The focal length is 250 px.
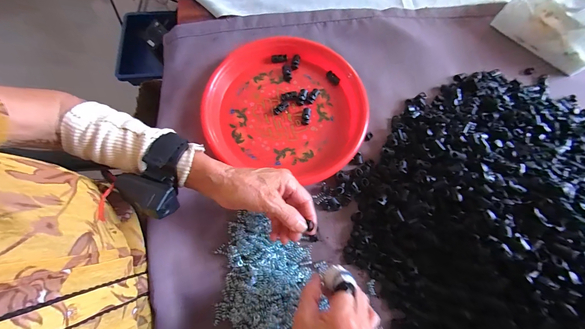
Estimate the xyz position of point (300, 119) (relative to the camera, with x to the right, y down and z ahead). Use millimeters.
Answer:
(14, -74, 408)

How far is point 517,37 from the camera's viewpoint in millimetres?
450

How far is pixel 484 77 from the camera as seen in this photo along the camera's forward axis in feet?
1.411

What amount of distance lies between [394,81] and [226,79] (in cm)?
29.2

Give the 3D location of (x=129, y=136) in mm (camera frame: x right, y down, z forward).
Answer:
(-185, -32, 282)

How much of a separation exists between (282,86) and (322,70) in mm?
79

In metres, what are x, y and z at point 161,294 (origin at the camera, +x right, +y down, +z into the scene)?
(-0.171, 0.170, 0.325)

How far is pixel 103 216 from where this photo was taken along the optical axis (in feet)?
0.873

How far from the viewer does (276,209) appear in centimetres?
27.2

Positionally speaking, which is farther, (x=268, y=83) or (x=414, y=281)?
(x=268, y=83)

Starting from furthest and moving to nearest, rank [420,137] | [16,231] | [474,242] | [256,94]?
[256,94], [420,137], [474,242], [16,231]

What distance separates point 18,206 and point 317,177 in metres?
0.298

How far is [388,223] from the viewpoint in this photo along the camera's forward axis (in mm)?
345

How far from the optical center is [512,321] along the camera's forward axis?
27.7 cm

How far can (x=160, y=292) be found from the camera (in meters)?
0.326

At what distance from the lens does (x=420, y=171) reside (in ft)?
1.148

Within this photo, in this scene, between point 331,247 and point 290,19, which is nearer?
point 331,247

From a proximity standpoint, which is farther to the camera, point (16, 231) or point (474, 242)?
point (474, 242)

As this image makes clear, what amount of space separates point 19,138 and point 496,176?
0.531m

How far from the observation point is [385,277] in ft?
1.113

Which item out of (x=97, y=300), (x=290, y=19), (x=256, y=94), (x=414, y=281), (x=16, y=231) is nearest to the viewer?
(x=16, y=231)

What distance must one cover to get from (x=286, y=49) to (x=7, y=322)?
44.7cm

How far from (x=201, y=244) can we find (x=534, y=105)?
56.5cm
